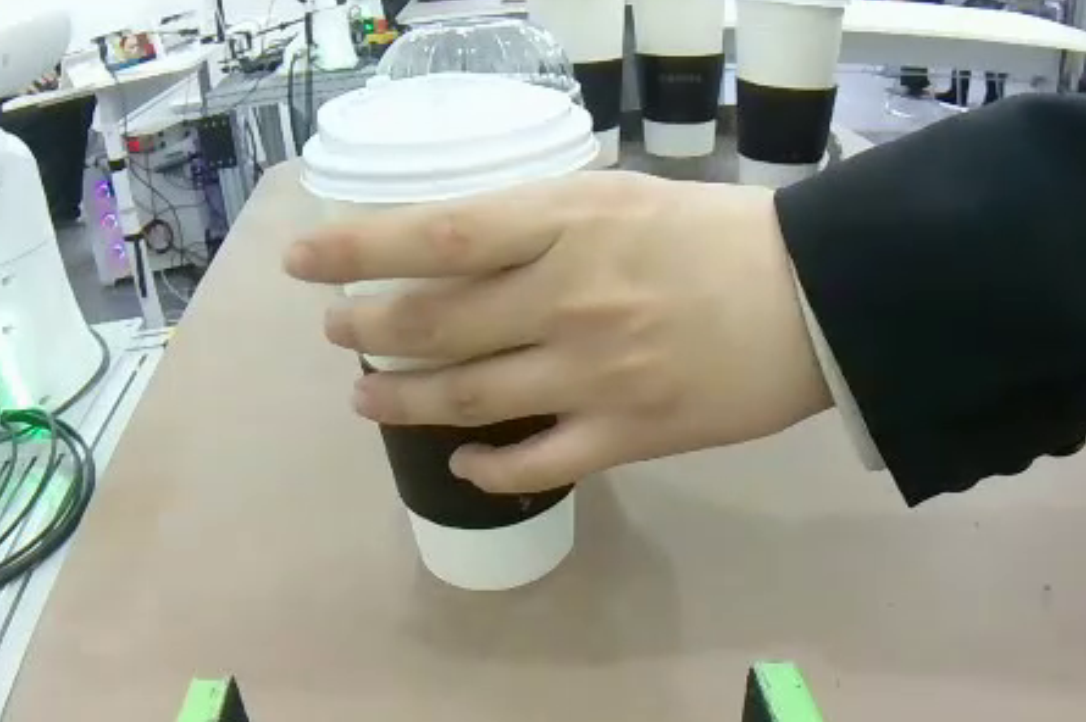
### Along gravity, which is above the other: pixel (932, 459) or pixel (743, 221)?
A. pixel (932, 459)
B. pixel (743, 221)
B. pixel (743, 221)

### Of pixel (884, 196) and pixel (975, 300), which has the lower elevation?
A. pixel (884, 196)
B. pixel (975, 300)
B. pixel (975, 300)

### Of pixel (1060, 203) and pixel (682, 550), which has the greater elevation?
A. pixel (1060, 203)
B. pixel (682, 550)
A. pixel (1060, 203)

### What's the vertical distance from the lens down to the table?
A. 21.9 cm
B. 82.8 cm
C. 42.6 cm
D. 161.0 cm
A. 21.9 cm

